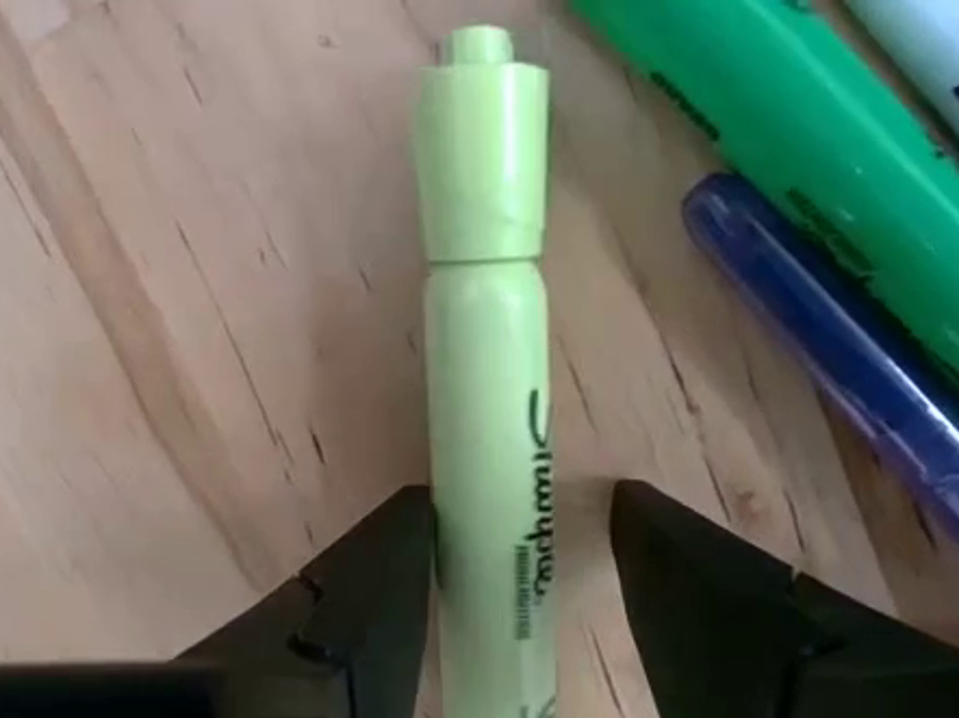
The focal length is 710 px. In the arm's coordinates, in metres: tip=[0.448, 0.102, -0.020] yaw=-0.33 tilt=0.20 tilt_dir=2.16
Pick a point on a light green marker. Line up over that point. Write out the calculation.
Light green marker: pixel (482, 109)
Where the gripper would land: (534, 512)
Gap right in the picture: about -0.006 m
Gap up in the picture: about 0.056 m
Picture right, in the arm's axes = (cos(yaw), sin(yaw)) = (cos(-0.33), sin(-0.33)) = (0.946, -0.324)
Picture up, in the arm's axes = (-sin(yaw), cos(yaw)) = (0.324, 0.946)
Move = gap right * picture right + gap up * picture up = -0.006 * (0.946, -0.324) + 0.056 * (0.324, 0.946) = (0.012, 0.055) m
Goal = tip + move = (0.448, 0.102) + (0.012, 0.055) = (0.460, 0.157) m
Distance to move = sqrt(0.012^2 + 0.055^2) = 0.056 m
Lined up already (within 0.02 m)? 0.056 >= 0.02, so no
